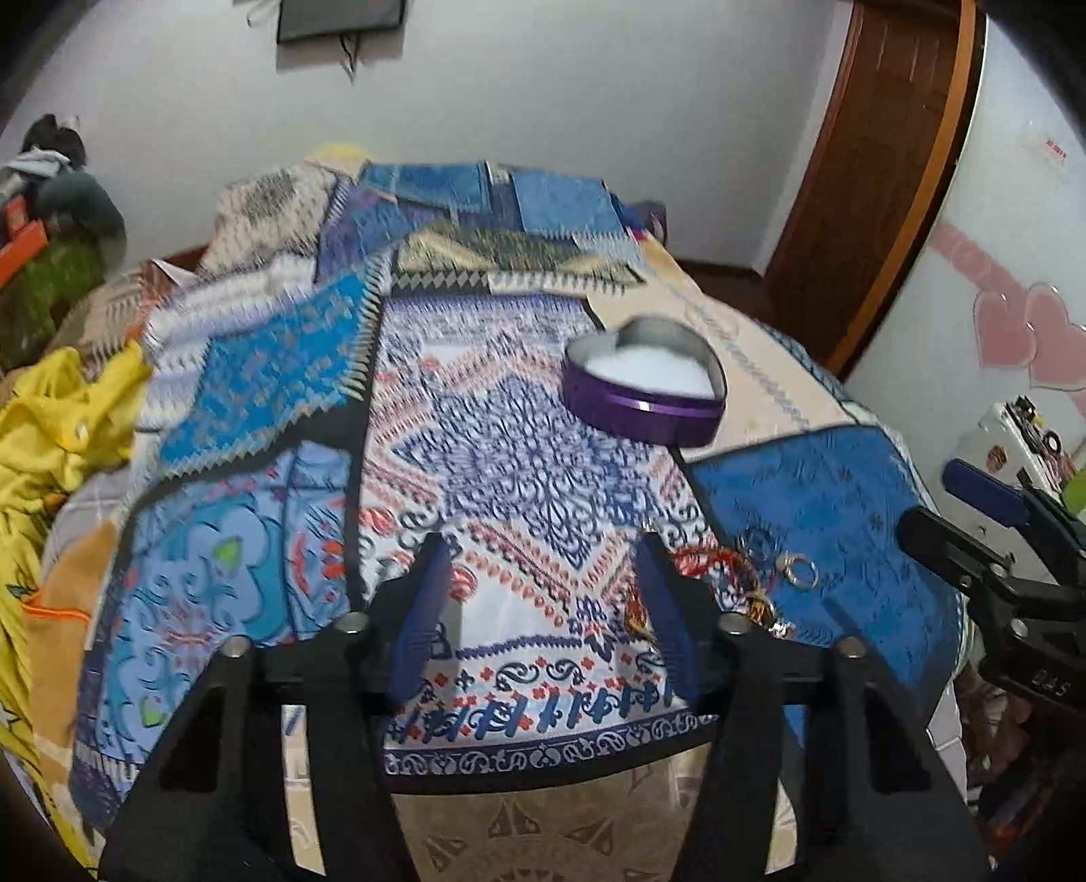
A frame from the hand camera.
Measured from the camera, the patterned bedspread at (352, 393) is 20.7 cm away.
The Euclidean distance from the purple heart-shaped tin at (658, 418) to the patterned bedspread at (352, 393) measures 16.5 cm.
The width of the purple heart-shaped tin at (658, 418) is 9.4 cm.
